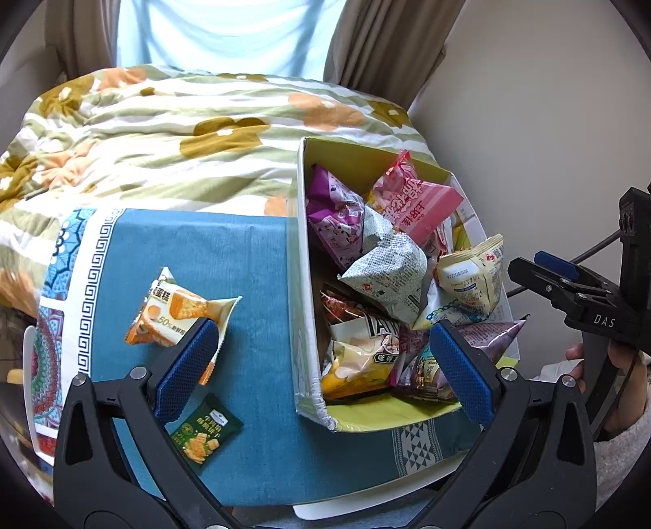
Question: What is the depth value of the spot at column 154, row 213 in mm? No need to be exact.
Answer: About 340 millimeters

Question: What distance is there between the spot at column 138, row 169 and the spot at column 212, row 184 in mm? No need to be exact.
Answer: About 267 millimeters

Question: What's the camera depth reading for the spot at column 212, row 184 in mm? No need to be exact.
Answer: About 585 millimeters

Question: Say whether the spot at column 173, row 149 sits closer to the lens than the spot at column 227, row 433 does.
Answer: No

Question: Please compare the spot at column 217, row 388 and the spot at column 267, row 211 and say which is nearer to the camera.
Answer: The spot at column 217, row 388

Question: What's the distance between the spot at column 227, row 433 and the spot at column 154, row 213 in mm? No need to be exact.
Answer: About 341 millimeters

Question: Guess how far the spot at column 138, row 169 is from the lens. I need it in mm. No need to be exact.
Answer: About 561 millimeters

